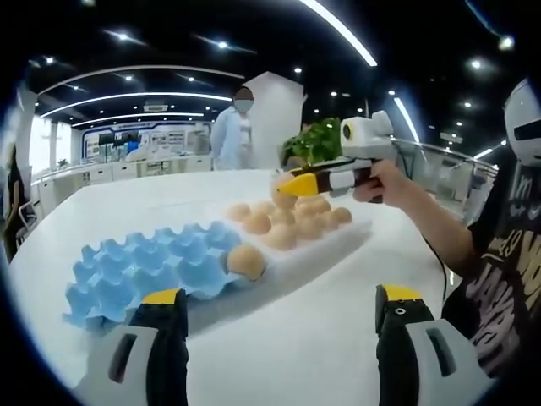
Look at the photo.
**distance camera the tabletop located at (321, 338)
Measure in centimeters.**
12.2

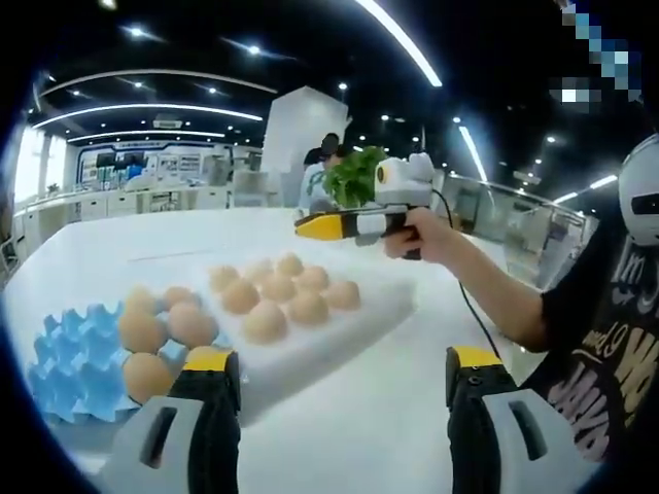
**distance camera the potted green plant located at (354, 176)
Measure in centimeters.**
71.7

